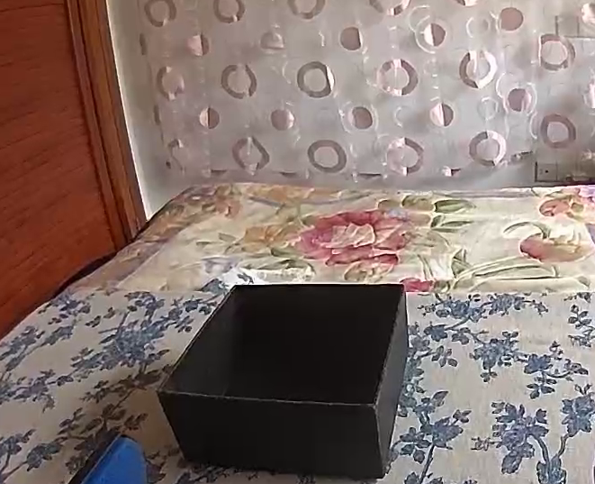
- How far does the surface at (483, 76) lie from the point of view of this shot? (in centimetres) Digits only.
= 200.3
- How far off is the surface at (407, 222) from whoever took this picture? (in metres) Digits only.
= 1.354
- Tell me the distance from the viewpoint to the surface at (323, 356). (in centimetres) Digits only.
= 39.7
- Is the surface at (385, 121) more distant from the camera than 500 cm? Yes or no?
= No.
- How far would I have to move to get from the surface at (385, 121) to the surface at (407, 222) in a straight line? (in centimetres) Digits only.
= 93.7
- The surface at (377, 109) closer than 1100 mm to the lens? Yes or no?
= No.
